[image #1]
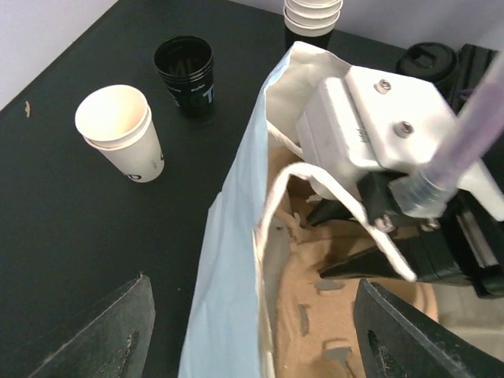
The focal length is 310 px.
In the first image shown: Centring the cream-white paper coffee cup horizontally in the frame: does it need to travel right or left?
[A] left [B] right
[B] right

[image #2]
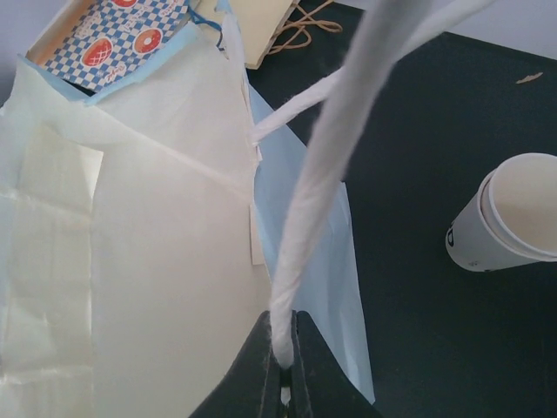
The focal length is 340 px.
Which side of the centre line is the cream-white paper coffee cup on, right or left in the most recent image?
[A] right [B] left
[A] right

